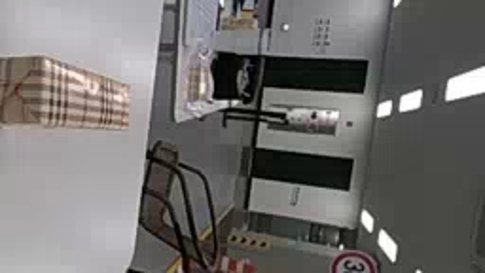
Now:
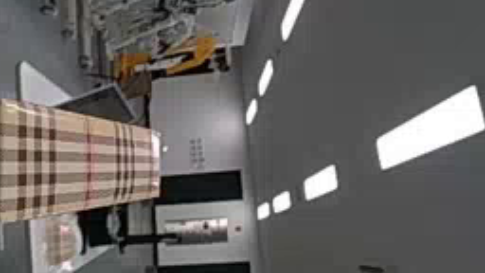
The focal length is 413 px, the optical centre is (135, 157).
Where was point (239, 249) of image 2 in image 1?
[345, 145]
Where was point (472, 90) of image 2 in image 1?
out of view
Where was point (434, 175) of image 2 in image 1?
out of view
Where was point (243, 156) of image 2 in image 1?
[377, 44]
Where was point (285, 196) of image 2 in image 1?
[416, 95]
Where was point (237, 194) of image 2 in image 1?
[358, 87]
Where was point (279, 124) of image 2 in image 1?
[436, 9]
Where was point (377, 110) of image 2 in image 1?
out of view
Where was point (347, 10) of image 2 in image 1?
out of view
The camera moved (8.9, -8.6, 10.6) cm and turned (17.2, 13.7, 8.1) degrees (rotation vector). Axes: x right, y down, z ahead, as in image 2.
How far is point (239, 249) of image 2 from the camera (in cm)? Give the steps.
Match in image 1: (345, 145)
Lens distortion: small
With the camera's turn undone = (345, 145) rotated by (-17.2, -13.7, -8.1) degrees = (241, 246)
Shift in y = 246 − 249 = -3 px, too small to triangulate
Estimated depth ≈ 1025.1 cm
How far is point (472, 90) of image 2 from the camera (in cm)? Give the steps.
Match in image 1: out of view, so can't triangulate
Estimated depth ≈ 228.5 cm
